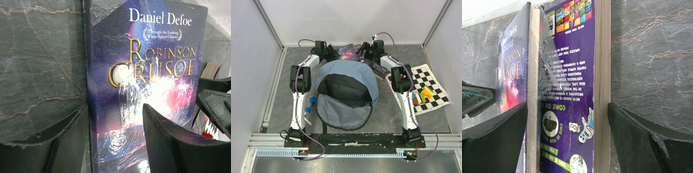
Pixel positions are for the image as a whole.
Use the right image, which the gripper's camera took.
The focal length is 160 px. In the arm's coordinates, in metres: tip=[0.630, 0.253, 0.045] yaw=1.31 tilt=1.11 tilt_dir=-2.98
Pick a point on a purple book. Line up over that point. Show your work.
Purple book: at (573, 72)
Going straight down, the gripper lands at: (568, 104)
Offset right in the picture ≈ 0.004 m
Offset up in the picture ≈ 0.031 m
Picture right, in the arm's axes = (cos(yaw), sin(yaw)) = (cos(1.31), sin(1.31)) = (0.258, 0.966)
Picture up, in the arm's axes = (-sin(yaw), cos(yaw)) = (-0.966, 0.258)
Move = offset right × picture right + offset up × picture up = 0.004 × (0.258, 0.966) + 0.031 × (-0.966, 0.258) = (-0.029, 0.012) m
Goal = tip + move = (0.630, 0.253) + (-0.029, 0.012) = (0.601, 0.265) m
Distance to move = √((-0.029)² + 0.012²) = 0.031 m
Already lined up (within 0.02 m)? 0.031 ≥ 0.02, so no
